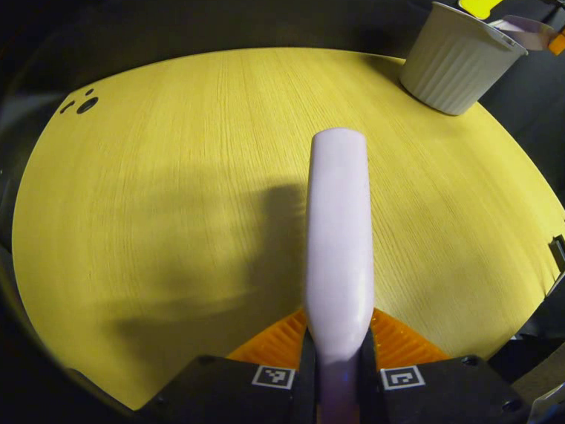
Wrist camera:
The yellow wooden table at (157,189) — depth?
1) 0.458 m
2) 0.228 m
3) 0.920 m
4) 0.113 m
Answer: 2
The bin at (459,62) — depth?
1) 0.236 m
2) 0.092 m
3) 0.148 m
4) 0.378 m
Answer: 1
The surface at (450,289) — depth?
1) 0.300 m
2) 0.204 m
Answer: 2
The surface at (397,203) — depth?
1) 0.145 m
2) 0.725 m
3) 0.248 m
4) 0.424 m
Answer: 3
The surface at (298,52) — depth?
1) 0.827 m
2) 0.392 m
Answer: 2
